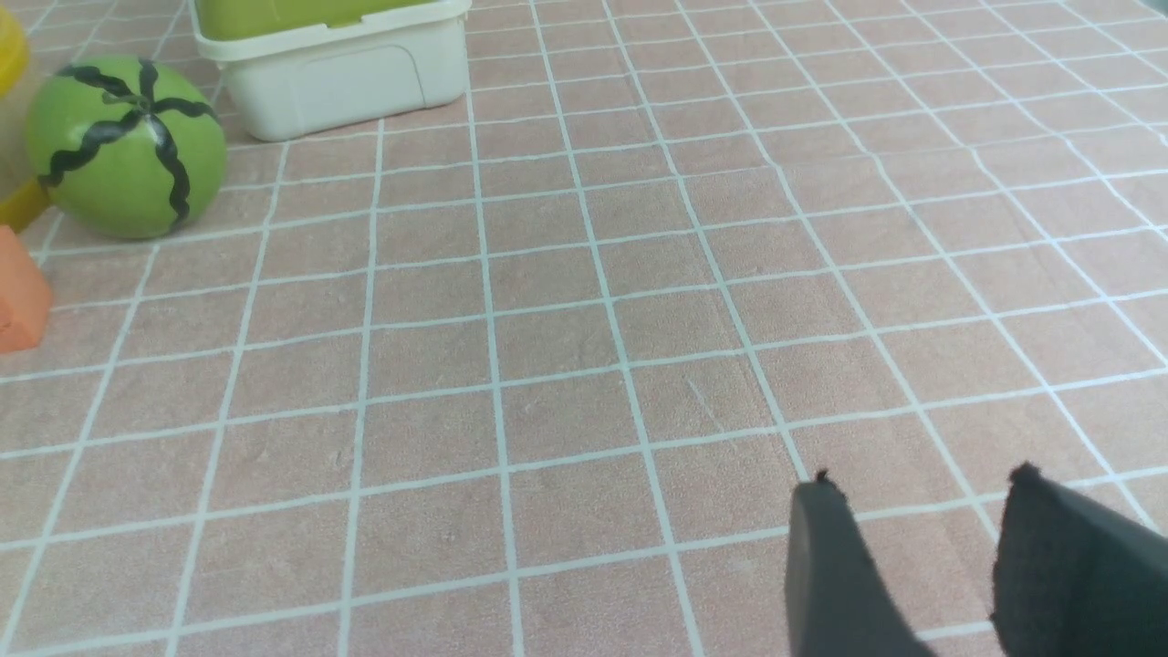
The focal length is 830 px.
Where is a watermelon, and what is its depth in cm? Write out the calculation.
Position in the image: (126, 146)
Edges: (49, 194), (202, 95)
Size in the image = sqrt((202 - 49)^2 + (194 - 95)^2) = 182 px
True size: about 7.8 cm
Distance from the camera = focal length * true size / size in the image = 830 * 7.8 / 182 = 35.6 cm
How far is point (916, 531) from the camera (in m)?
0.239
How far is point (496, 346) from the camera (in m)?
0.317
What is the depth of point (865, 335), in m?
0.300
